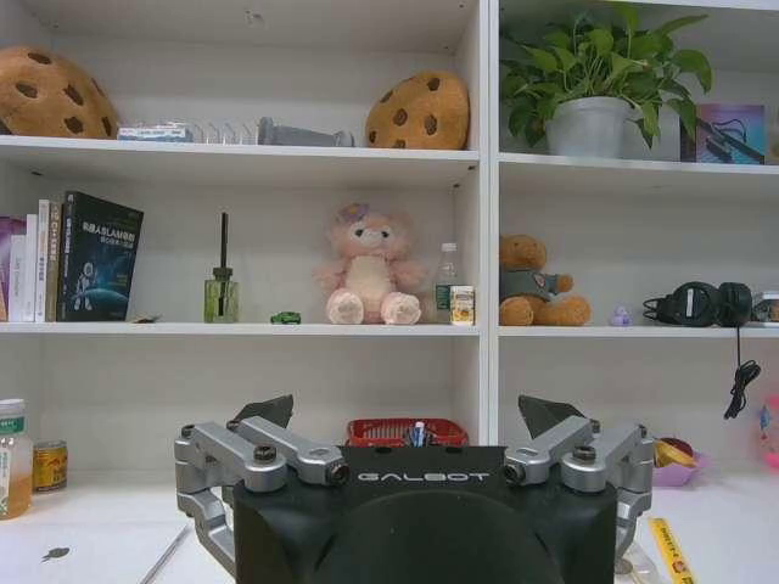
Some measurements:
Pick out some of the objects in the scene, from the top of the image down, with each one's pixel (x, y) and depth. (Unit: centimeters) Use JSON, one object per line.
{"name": "green potted plant", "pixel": [578, 89], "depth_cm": 92.0}
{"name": "dark blue book", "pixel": [100, 237], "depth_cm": 100.0}
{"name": "pink plush toy", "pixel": [373, 281], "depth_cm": 101.5}
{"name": "brown teddy bear", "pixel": [526, 292], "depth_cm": 105.2}
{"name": "green reed diffuser", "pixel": [220, 292], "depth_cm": 98.5}
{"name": "black headphones", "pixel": [693, 304], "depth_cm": 102.0}
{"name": "yellow can", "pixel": [50, 465], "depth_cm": 94.8}
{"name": "purple bowl", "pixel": [673, 475], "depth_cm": 99.8}
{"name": "yellow package", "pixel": [673, 557], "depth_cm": 71.0}

